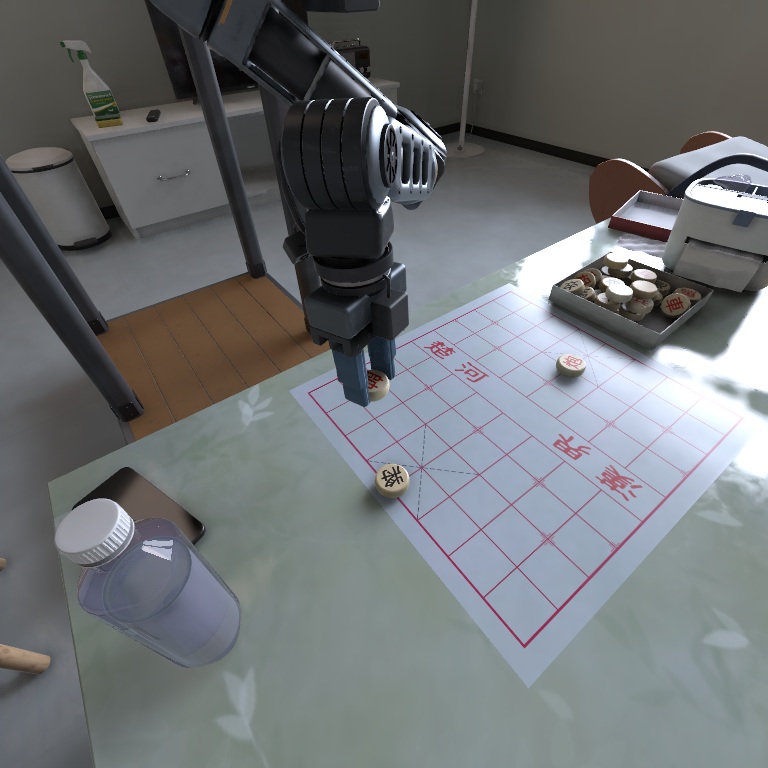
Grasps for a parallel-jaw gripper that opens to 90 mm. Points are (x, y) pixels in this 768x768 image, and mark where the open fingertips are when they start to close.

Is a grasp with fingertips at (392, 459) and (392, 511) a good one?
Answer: Yes

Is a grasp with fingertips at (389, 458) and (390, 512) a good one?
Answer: Yes

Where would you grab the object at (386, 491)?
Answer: [[366, 484], [418, 483]]

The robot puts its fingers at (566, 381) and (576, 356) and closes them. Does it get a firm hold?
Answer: Yes

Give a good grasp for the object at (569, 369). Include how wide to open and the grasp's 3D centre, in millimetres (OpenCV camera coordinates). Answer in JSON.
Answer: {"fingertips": [[548, 361], [591, 375]], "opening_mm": 61, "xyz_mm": [277, -23, 605]}

